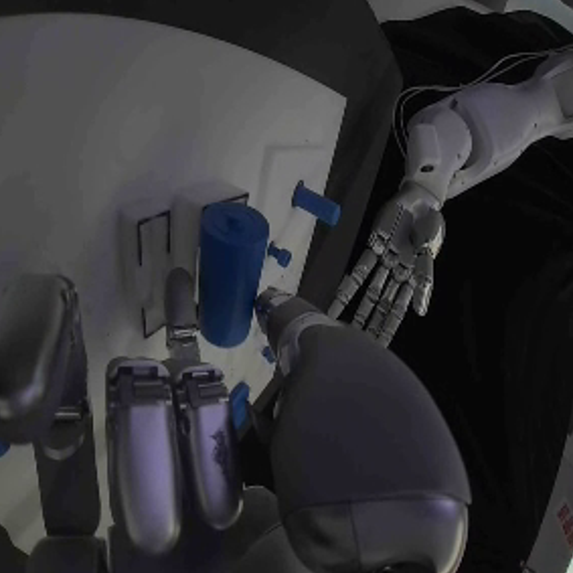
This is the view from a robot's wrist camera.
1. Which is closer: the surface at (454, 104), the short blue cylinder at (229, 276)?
The short blue cylinder at (229, 276).
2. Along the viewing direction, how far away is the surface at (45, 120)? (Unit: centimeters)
About 6.0 centimetres.
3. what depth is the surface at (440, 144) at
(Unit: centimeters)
About 33.6 centimetres.
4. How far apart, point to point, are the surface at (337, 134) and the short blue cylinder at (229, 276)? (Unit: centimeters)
About 25.9 centimetres.
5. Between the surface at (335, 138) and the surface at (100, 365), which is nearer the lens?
The surface at (100, 365).
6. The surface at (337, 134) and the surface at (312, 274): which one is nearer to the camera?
The surface at (337, 134).
